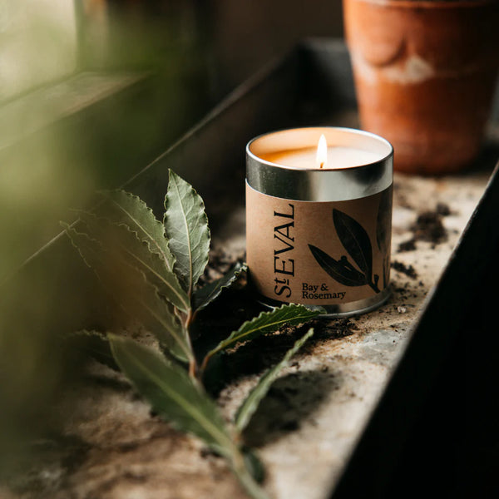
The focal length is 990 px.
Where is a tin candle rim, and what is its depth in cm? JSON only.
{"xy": [319, 176], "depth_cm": 48.4}
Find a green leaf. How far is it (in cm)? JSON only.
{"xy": [134, 293], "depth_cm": 46.0}
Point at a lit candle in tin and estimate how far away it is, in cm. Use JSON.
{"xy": [319, 219], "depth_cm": 49.0}
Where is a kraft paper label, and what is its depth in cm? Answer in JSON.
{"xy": [318, 248], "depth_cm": 49.5}
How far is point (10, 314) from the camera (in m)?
0.452
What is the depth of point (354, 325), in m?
0.516
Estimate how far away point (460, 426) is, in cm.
52.9
